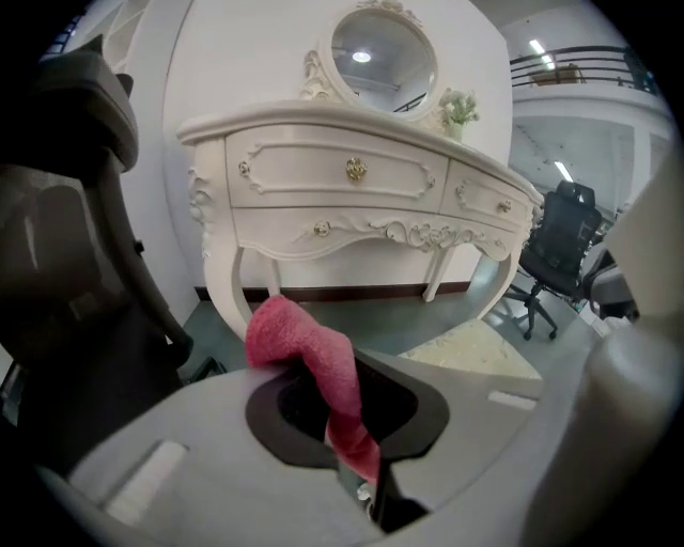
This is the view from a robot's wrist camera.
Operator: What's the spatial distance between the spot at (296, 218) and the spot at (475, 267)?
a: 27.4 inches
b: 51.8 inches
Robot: b
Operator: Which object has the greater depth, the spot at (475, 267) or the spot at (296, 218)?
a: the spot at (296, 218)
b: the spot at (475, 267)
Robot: b
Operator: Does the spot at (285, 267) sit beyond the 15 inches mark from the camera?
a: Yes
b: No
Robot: a
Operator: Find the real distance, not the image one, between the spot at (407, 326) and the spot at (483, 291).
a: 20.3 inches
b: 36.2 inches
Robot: b
